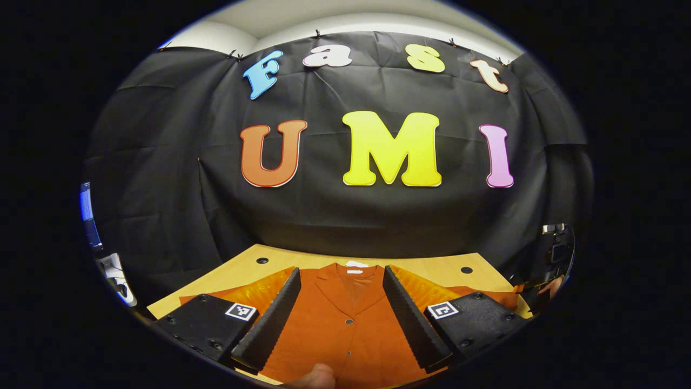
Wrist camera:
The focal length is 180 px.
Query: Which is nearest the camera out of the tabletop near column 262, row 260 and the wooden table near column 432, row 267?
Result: the wooden table
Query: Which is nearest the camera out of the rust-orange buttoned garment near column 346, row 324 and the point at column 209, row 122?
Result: the rust-orange buttoned garment near column 346, row 324
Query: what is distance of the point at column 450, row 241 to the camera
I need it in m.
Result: about 0.596 m
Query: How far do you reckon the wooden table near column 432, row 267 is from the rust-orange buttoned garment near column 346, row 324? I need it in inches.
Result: about 16.1 in
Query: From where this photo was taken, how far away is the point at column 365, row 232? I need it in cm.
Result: about 64.2 cm
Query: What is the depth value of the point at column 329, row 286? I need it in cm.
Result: about 46.5 cm
